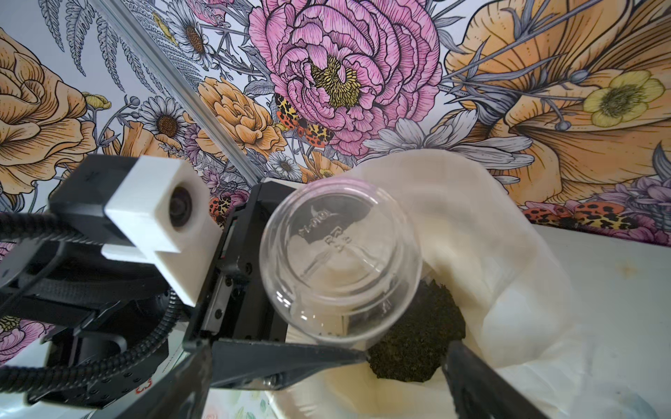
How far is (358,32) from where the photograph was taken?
1.137 feet

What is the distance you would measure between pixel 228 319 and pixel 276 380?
48 mm

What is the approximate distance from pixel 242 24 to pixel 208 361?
51.3cm

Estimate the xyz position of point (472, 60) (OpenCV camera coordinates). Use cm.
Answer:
(19.0, -19.7, 31.2)

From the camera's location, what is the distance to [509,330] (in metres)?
0.199

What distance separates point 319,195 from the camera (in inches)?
5.11

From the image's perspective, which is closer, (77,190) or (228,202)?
(77,190)

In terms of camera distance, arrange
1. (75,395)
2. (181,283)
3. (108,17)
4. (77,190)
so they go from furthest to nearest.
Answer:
1. (108,17)
2. (75,395)
3. (181,283)
4. (77,190)

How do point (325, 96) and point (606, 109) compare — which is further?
point (325, 96)

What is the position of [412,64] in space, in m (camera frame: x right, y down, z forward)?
(0.124, -0.214, 0.350)

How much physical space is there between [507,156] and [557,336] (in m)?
0.333

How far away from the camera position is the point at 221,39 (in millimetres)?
466

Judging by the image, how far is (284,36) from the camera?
403 millimetres

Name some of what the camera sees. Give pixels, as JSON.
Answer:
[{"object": "held jar", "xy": [339, 268]}]

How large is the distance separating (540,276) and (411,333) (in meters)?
0.283

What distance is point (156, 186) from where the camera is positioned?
0.097m

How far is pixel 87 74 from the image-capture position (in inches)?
19.59

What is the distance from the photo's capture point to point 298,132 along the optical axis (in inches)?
23.20
